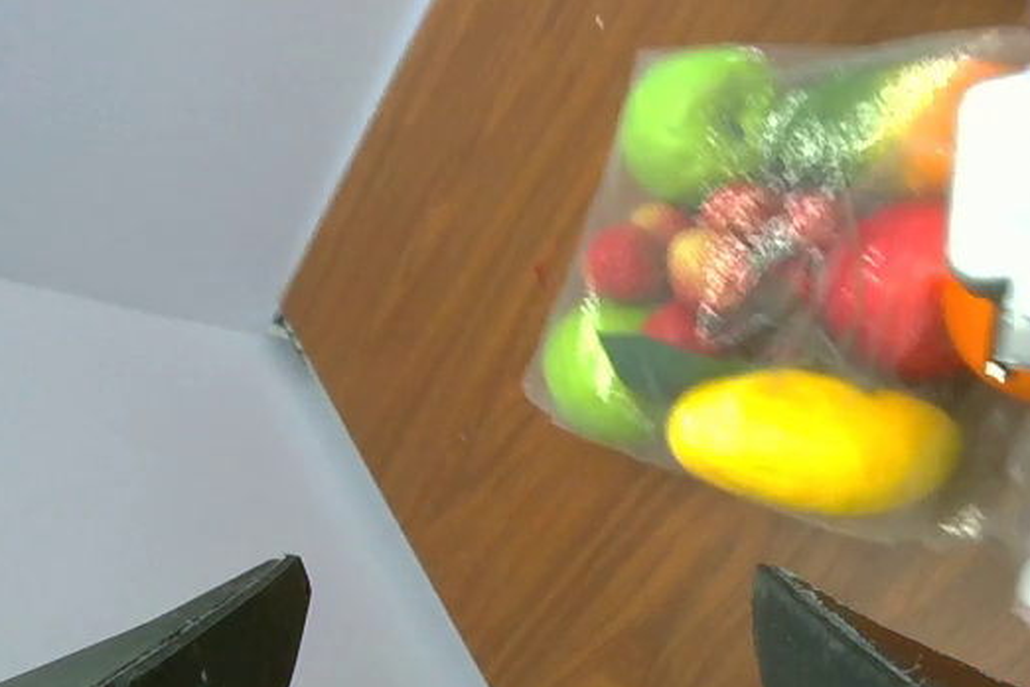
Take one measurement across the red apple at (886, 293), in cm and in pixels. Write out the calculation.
Physical span ≈ 4.6 cm
Edges: (824, 300), (942, 288)
Apparent span = √((942 − 824)² + (300 − 288)²) = 119 px
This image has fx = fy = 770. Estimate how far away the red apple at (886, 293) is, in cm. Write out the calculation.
Distance from the camera = focal length × physical span / apparent span = 770 × 4.6 / 119 = 29.8 cm
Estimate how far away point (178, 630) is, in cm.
10.2
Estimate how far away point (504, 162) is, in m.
0.584
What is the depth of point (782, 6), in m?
0.436
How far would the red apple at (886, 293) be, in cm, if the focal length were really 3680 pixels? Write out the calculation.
Distance from the camera = focal length × physical span / apparent span = 3680 × 4.6 / 119 = 142.3 cm
